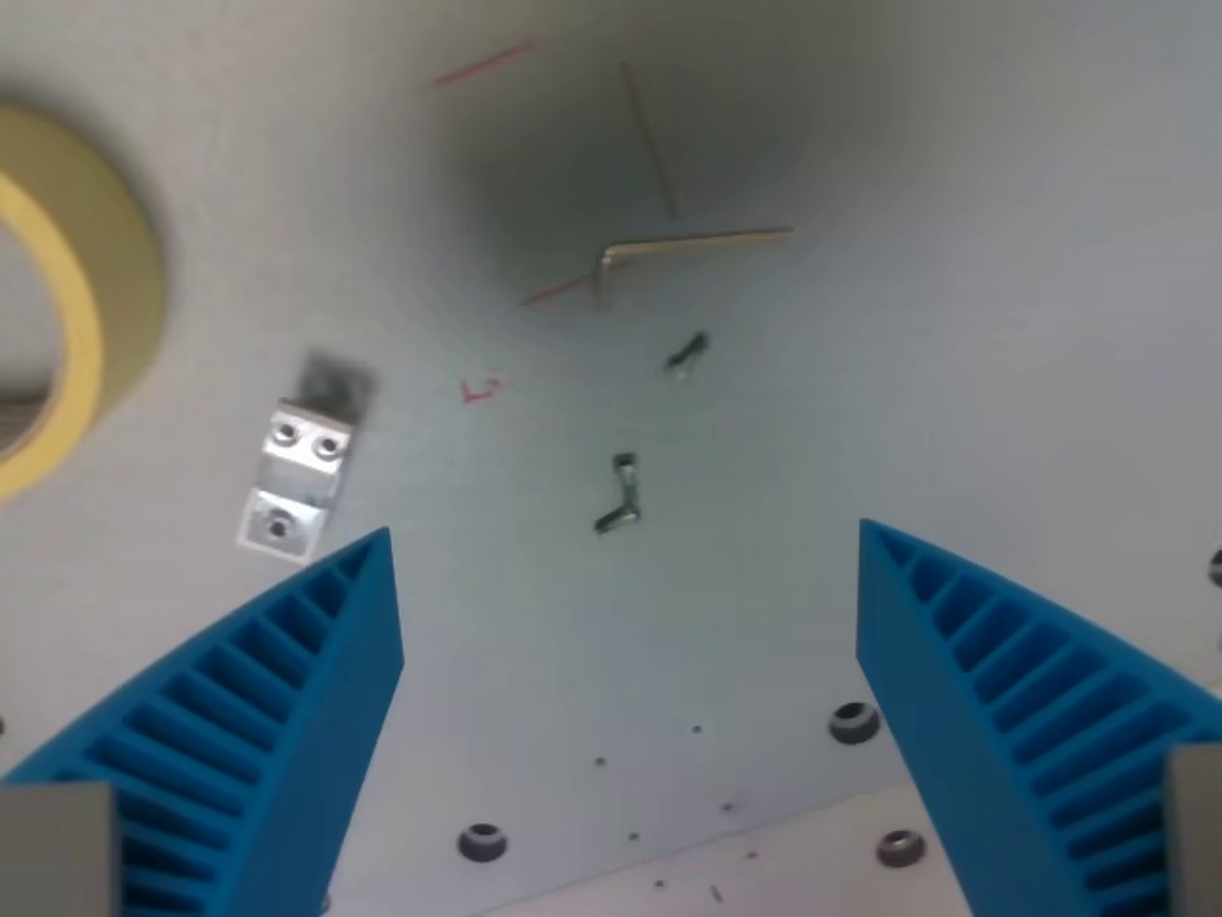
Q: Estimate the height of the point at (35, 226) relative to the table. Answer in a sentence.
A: It's 0.049 m up.
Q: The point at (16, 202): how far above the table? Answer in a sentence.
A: It's 0.048 m up.
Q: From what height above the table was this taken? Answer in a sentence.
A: It's 0.331 m up.
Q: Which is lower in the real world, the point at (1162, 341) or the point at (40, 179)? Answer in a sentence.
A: It's the point at (1162, 341).
